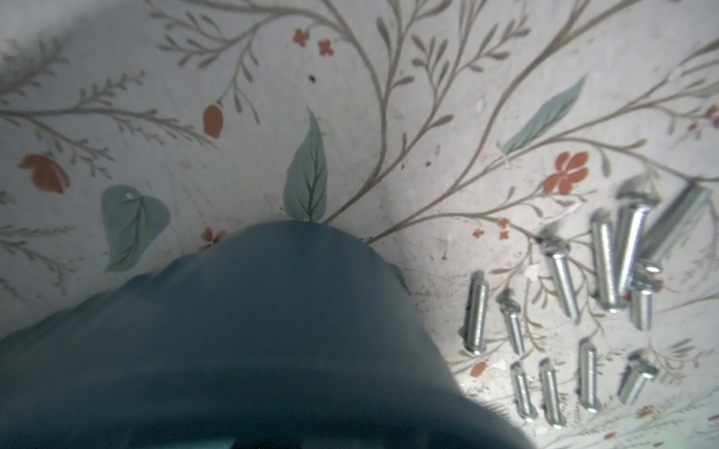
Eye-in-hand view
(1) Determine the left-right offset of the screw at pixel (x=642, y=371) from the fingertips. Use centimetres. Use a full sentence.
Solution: The horizontal offset in the image from the tool tip to the screw at pixel (x=642, y=371) is 15.2 centimetres right.
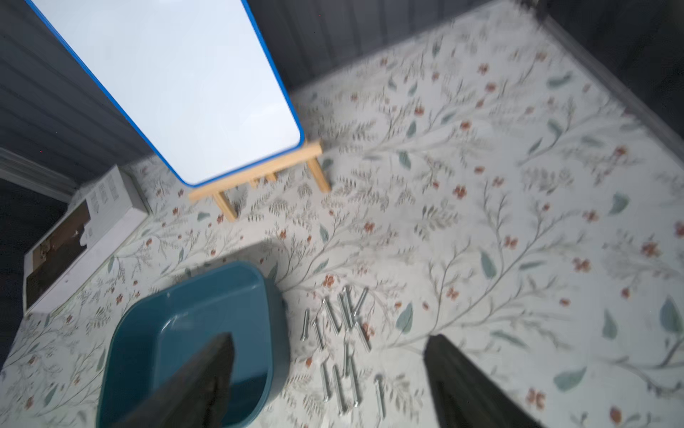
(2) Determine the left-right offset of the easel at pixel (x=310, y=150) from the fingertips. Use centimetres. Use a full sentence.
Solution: The horizontal offset in the image from the tool tip to the easel at pixel (x=310, y=150) is 3.3 centimetres left.
